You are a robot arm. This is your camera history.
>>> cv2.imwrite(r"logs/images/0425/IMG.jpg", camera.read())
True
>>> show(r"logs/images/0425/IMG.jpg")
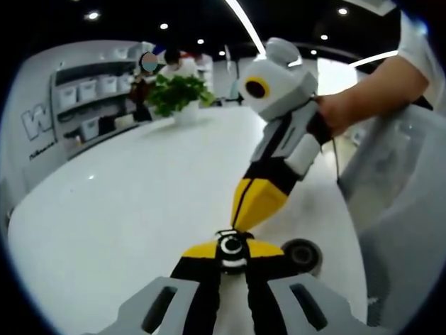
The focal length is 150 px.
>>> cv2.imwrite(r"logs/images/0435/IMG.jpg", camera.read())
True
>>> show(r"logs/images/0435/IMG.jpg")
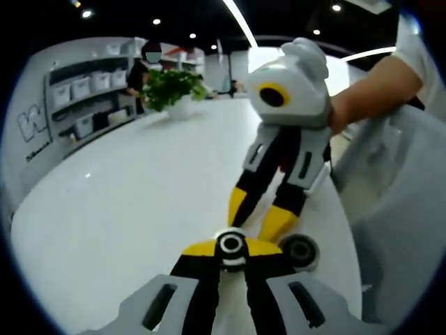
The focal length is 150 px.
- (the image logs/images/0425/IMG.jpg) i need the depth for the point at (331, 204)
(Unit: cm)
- Somewhere near 17.3 centimeters.
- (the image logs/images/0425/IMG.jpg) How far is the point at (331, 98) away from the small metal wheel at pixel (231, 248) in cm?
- Somewhere around 19.6 centimeters.
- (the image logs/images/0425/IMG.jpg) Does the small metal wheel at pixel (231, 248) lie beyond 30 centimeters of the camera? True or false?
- false
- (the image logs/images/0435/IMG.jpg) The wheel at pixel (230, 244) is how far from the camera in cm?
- It's 12.2 centimeters away.
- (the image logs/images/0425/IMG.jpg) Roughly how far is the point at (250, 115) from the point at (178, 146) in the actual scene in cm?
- approx 61.9 centimeters
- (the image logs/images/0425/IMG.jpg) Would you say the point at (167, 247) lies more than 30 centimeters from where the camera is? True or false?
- false
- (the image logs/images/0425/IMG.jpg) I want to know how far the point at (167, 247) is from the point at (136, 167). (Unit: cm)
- 27.2 centimeters
